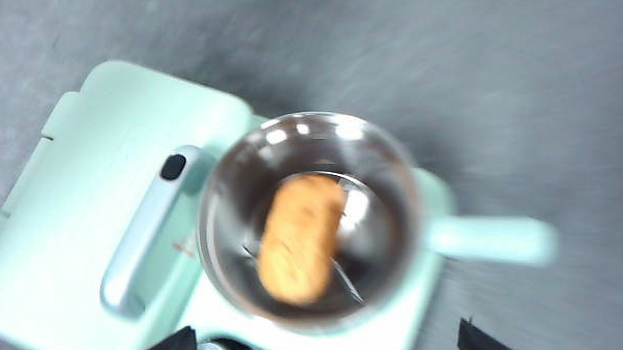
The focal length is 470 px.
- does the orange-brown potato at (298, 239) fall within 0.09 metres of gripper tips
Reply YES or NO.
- NO
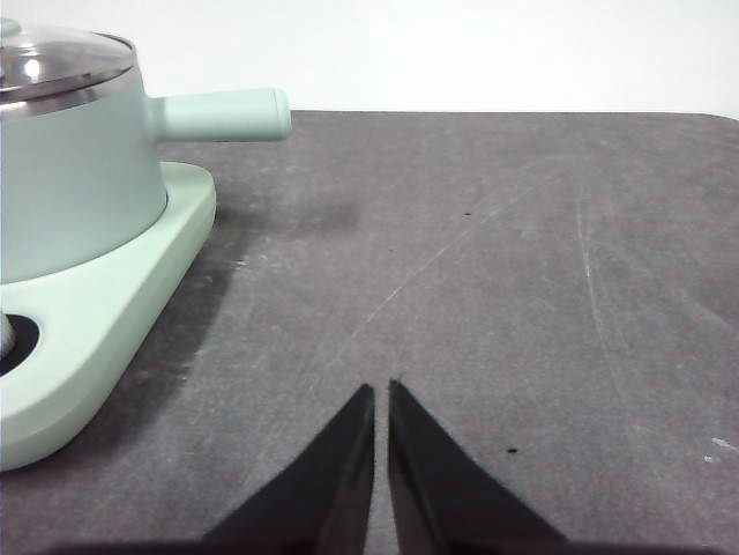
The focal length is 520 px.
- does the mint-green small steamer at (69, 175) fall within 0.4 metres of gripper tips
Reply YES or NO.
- YES
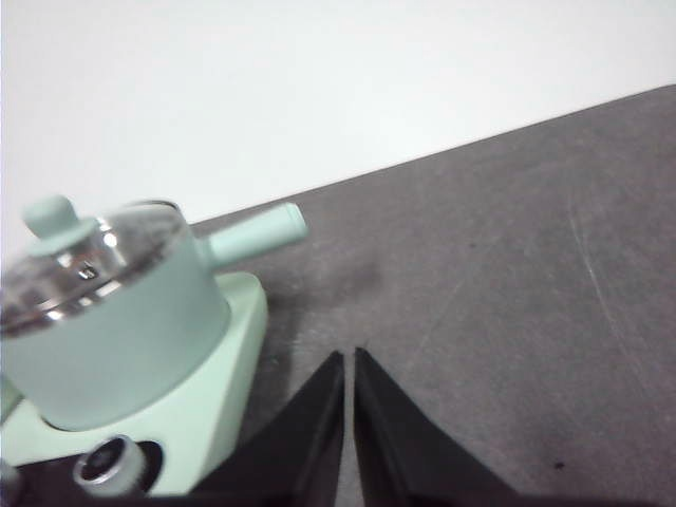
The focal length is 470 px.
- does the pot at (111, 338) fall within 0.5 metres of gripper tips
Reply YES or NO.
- YES
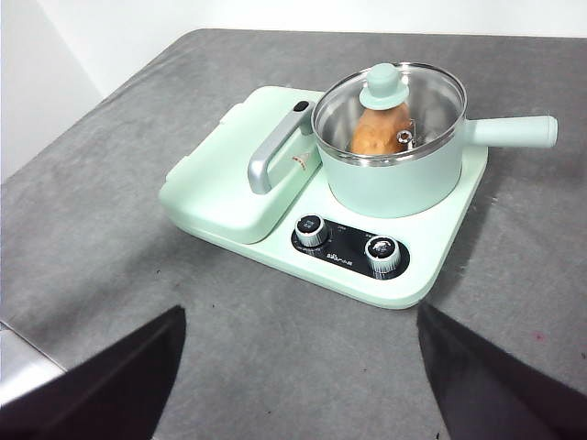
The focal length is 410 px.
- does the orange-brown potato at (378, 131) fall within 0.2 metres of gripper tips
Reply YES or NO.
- NO
